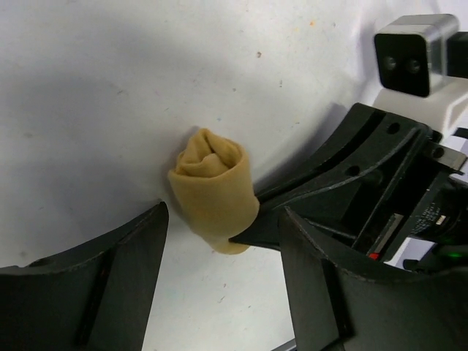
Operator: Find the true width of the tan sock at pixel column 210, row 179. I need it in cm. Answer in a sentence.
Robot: The tan sock at pixel column 210, row 179 measures 3.9 centimeters across.
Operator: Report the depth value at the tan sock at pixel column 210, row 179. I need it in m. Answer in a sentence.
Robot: The estimated depth of the tan sock at pixel column 210, row 179 from the camera is 0.135 meters.
